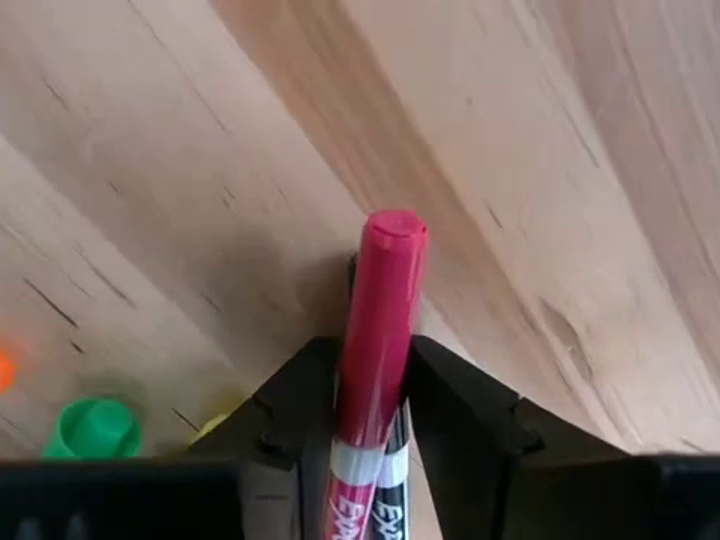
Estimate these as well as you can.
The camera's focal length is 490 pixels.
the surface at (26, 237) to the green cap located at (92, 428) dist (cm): 4.4
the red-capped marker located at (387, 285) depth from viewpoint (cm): 8.2
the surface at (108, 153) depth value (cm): 8.7
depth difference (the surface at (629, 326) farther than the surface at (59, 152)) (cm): 3.0
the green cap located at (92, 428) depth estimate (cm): 10.5
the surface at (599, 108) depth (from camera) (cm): 9.4
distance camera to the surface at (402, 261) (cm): 8.0
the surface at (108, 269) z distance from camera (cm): 9.6
